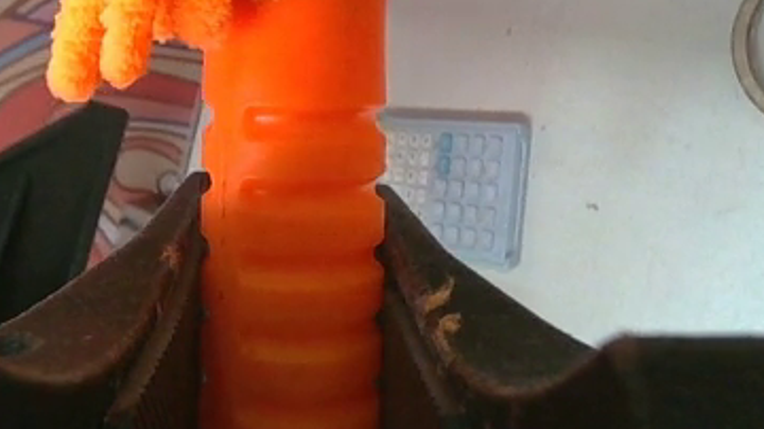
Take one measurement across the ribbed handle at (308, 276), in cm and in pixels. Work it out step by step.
True size ≈ 2.2 cm
Edges: (207, 275), (381, 277)
Size in the image = sqrt((381 - 207)^2 + (277 - 275)^2) = 174 px
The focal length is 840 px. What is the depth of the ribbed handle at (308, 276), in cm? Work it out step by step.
Distance from the camera = focal length * true size / size in the image = 840 * 2.2 / 174 = 10.6 cm
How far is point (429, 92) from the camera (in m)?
0.517
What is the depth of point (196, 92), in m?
0.716
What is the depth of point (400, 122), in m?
0.510
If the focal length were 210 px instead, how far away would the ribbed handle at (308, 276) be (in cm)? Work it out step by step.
Distance from the camera = focal length * true size / size in the image = 210 * 2.2 / 174 = 2.7 cm
